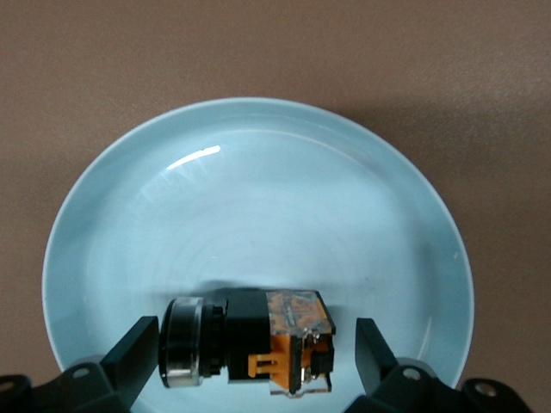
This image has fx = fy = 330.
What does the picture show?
A black and orange switch-like part with a silver ring lies on a light blue plate between two black gripper fingers.
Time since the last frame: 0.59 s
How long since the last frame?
0.59 s
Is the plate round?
Yes, the plate is round.
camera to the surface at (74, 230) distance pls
14.5 cm
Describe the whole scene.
A round, light blue plate sits on a plain brown surface. Near its lower edge lies a black and orange component with a silver ring and a clear plastic section. Two black gripper fingers reach in from the bottom corners, one on each side of the component.
